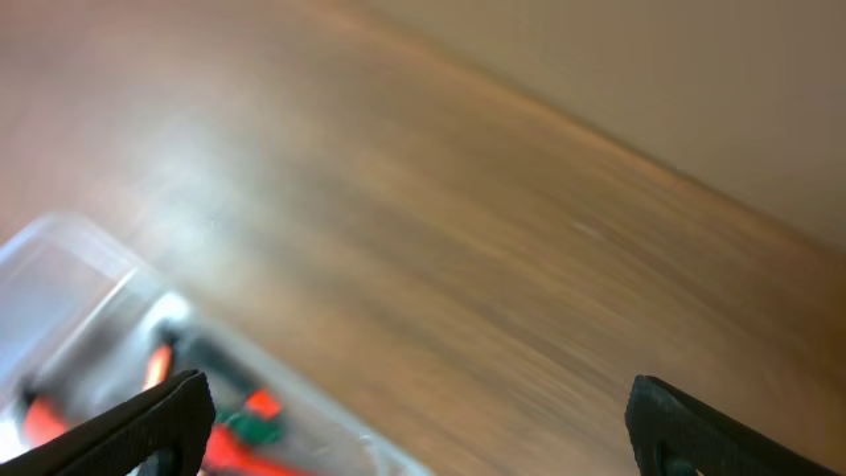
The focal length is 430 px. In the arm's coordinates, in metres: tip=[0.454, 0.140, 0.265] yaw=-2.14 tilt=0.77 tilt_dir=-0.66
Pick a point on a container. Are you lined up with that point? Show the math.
Container: pixel (73, 258)
Where the gripper would land if lowered vertically: (390, 388)
Error right in the picture ≈ -0.280 m
Error up in the picture ≈ 0.106 m
Picture right, in the arm's axes = (cos(yaw), sin(yaw)) = (cos(-2.14), sin(-2.14)) = (-0.539, -0.842)
Picture up, in the arm's axes = (-sin(yaw), cos(yaw)) = (0.842, -0.539)
Move = error right × picture right + error up × picture up = -0.280 × (-0.539, -0.842) + 0.106 × (0.842, -0.539) = (0.240, 0.179) m
New position = tip + move = (0.454, 0.140) + (0.240, 0.179) = (0.694, 0.319) m
Length of the move = √(0.240² + 0.179²) = 0.299 m
Lined up (within 0.02 m)? 0.299 ≥ 0.02, so no
